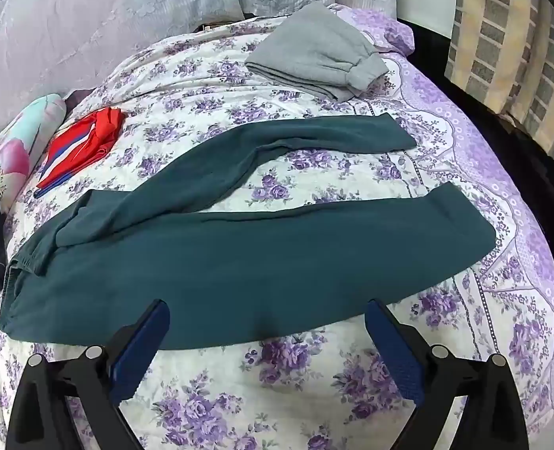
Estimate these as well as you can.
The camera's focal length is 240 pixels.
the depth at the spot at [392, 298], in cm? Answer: 20.3 centimetres
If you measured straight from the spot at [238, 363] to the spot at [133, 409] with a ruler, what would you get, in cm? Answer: 11.8 centimetres
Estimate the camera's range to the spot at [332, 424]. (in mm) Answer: 141 millimetres
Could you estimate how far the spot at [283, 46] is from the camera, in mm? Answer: 403 millimetres
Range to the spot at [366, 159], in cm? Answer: 31.2 centimetres
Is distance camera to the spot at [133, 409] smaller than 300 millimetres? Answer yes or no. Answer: Yes
